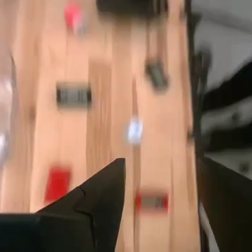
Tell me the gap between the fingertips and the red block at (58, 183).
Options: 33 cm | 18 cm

33 cm

